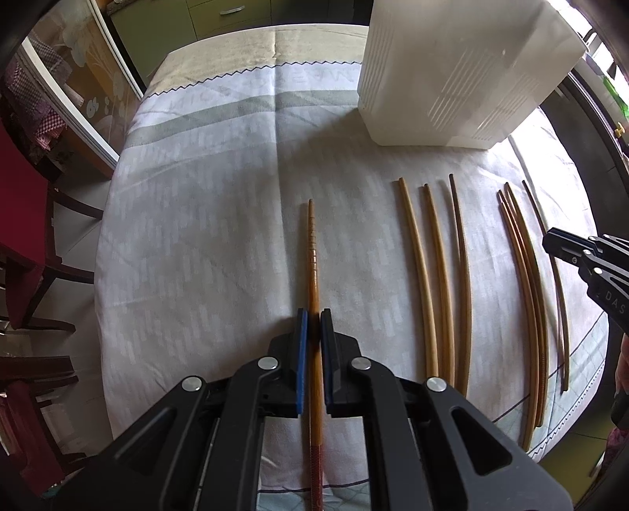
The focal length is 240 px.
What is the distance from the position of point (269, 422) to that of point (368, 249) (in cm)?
11.8

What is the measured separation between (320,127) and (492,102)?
0.13 m

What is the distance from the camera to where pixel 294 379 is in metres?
0.07

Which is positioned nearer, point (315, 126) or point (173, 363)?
point (173, 363)

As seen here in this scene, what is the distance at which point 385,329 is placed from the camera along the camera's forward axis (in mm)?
130

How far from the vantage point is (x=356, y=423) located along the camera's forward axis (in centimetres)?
11.6

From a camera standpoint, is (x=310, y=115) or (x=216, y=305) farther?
(x=310, y=115)

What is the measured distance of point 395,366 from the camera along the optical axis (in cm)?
12.5

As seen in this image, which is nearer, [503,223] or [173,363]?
[173,363]

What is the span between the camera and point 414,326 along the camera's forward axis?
13.1 centimetres

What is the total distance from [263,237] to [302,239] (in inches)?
0.90

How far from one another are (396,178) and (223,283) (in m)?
0.13

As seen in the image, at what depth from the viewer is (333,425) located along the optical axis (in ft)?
0.38

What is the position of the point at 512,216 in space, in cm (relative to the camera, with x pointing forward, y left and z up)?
(14.9, -16.7, 3.5)

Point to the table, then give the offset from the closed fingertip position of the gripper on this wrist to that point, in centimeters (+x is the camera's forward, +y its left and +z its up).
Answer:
[188,244], offset (0.6, 7.7, 4.3)

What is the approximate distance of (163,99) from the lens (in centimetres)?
16.7

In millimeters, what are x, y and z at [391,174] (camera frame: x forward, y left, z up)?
(153, -54, 57)

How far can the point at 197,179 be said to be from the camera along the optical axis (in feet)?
0.48
